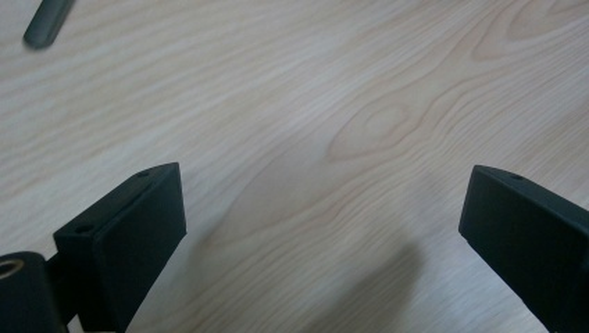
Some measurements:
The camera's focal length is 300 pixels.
1. From the camera, how far is pixel column 361, row 157 in centimetres?
Roughly 12.4 cm from the viewpoint.
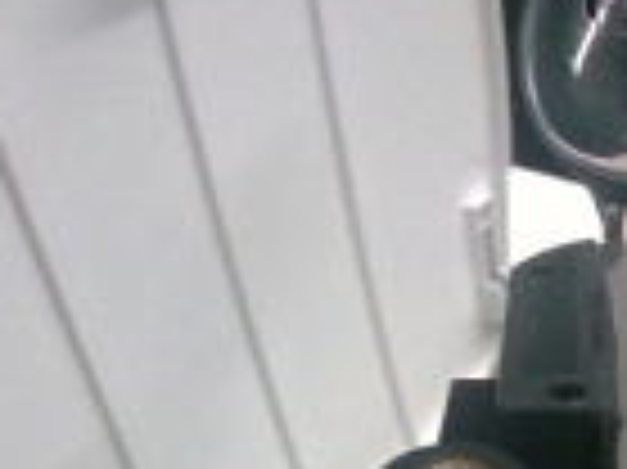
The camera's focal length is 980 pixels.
2. From the camera, how far is pixel column 205, row 173 in centimetres?
Roughly 17.8 cm from the viewpoint.
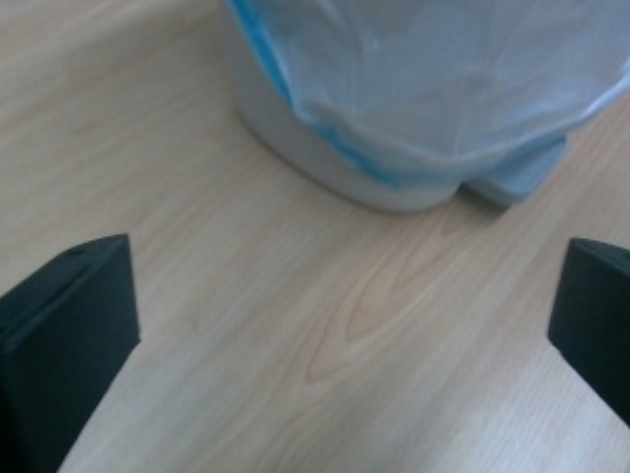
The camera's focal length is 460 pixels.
3. From the camera, how far is pixel column 135, row 243 in centimetres?
Roughly 24.8 cm from the viewpoint.
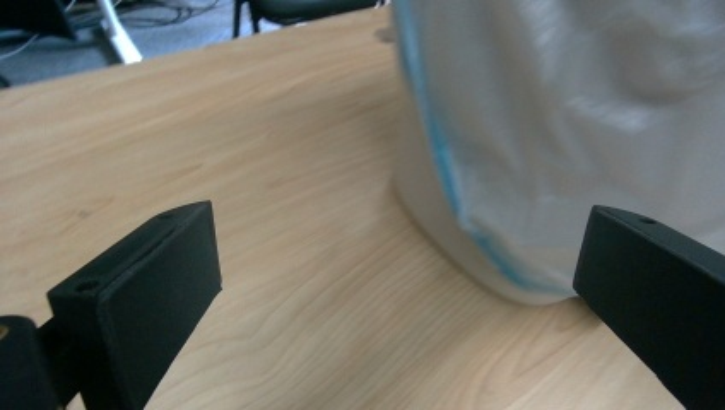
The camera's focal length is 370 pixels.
4. From the camera, how far is pixel column 50, row 178 in centimetres?
Roughly 29.6 cm from the viewpoint.
